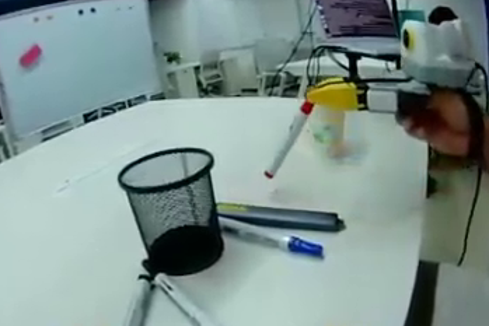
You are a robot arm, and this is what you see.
Input: Please compare the pen holder at <167, 185> and the whiteboard at <76, 56> and say which is nearer to the camera. Tell me briefly.
Output: The pen holder is closer.
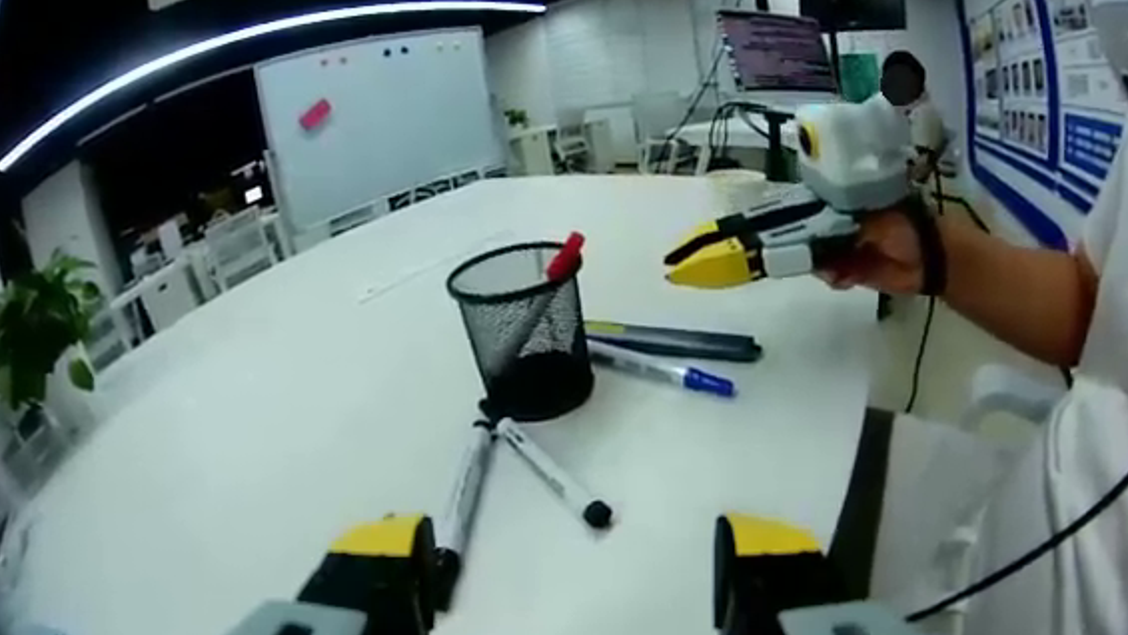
Input: Please compare the blue-capped marker and the pen holder and say which is nearer to the camera. Tell me briefly.
Output: The pen holder is closer.
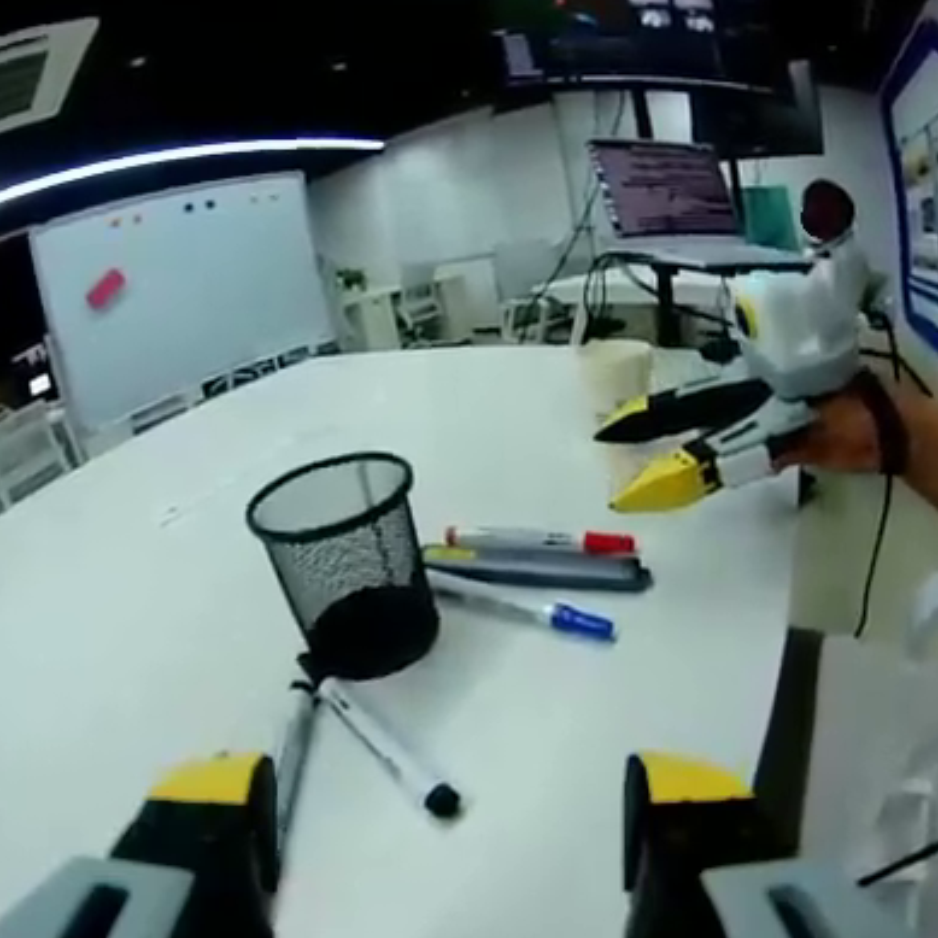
Input: Please compare the whiteboard at <177, 288> and the pen holder at <360, 620> and say which is nearer to the camera. Tell me briefly.
Output: The pen holder is closer.
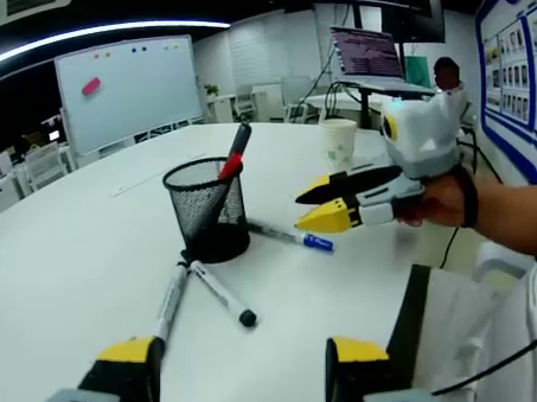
Input: Please compare the paper cup and the blue-capped pen at <308, 240> and say which is nearer to the camera. Tell me briefly.
Output: The blue-capped pen is closer.
